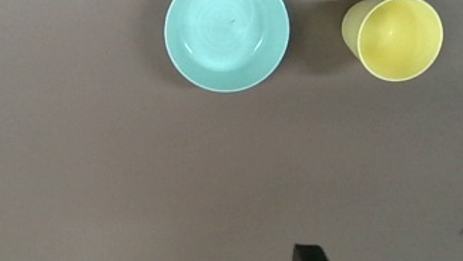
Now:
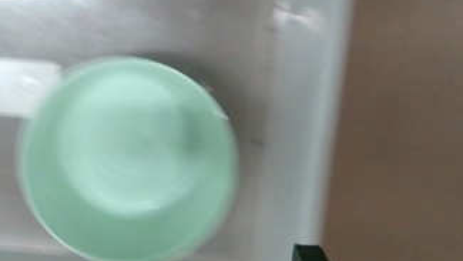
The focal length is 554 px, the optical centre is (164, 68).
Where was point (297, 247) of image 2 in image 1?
on the gripper
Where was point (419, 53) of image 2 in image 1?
out of view
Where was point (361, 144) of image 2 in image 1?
out of view
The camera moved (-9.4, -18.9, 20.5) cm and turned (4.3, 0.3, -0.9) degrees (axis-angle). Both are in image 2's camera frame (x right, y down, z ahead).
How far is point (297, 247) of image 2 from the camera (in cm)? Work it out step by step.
Match in image 1: it moves with the camera, so can't triangulate
Depth ~ 14.6 cm
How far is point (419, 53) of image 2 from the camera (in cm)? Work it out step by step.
Match in image 1: out of view, so can't triangulate
Depth ~ 34.3 cm
